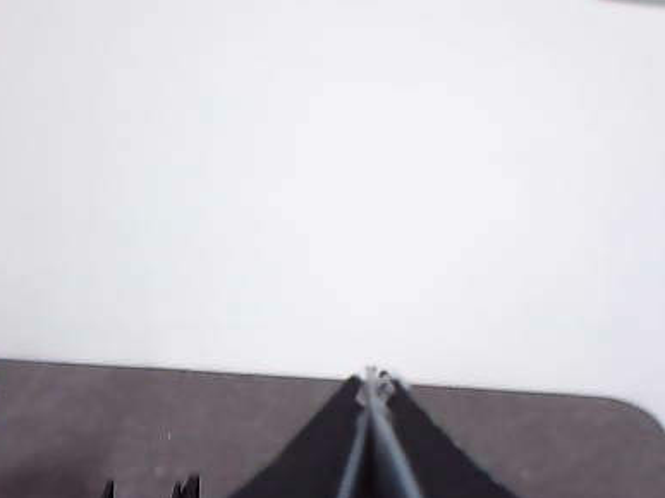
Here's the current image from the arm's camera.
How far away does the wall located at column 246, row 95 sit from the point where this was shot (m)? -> 0.814 metres
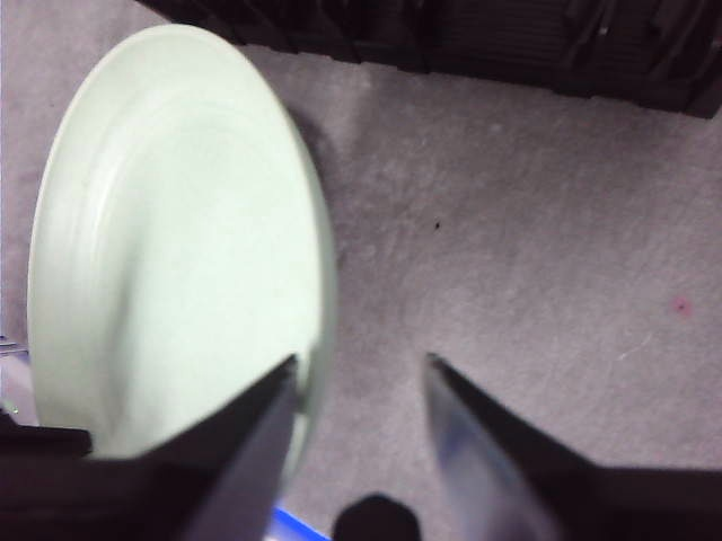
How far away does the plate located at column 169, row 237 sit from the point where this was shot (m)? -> 0.226 metres
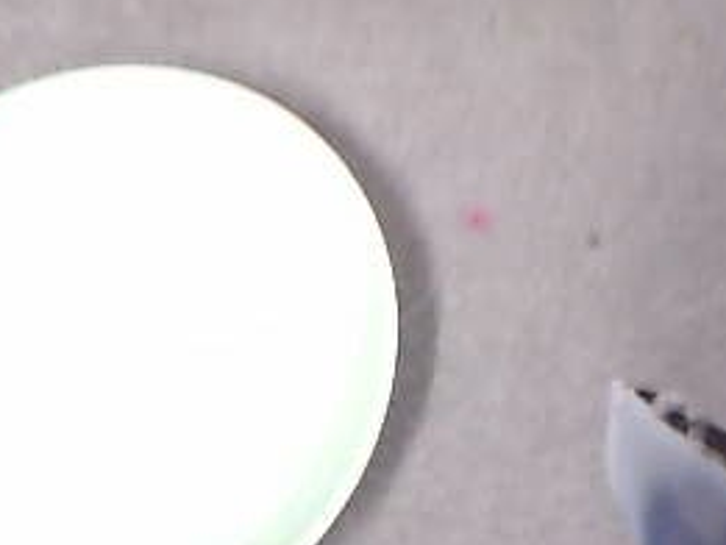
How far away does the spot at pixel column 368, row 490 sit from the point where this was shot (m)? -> 0.394 metres
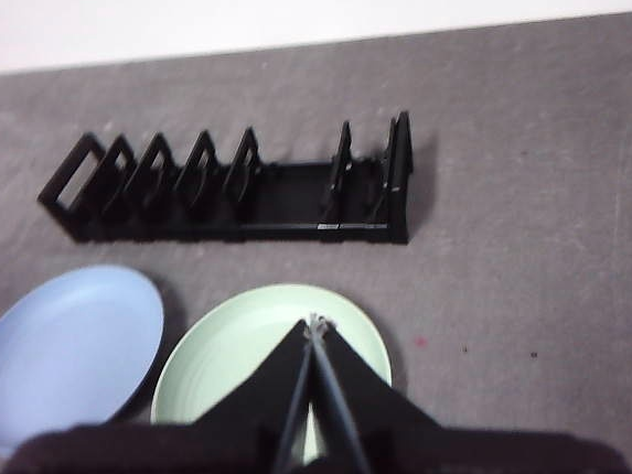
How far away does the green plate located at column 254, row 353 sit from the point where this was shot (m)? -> 0.464 metres
